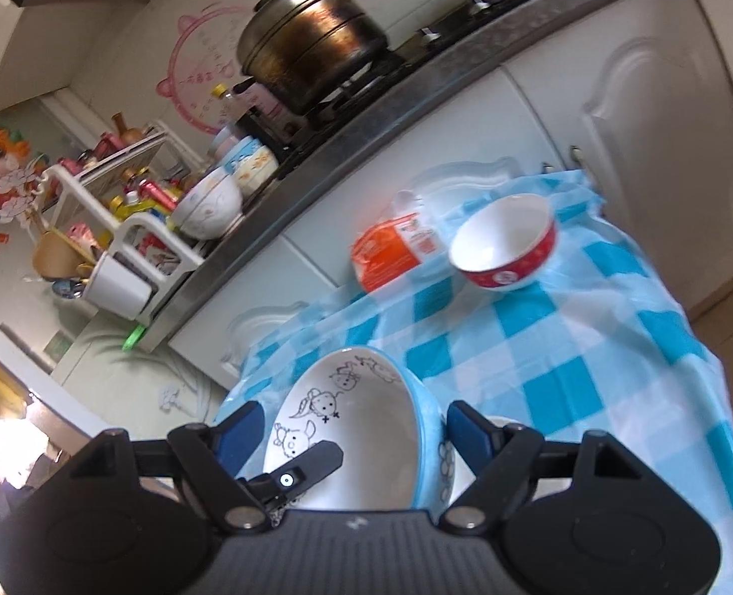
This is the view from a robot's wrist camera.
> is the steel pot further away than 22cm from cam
Yes
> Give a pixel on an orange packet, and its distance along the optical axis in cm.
column 389, row 255, 46cm
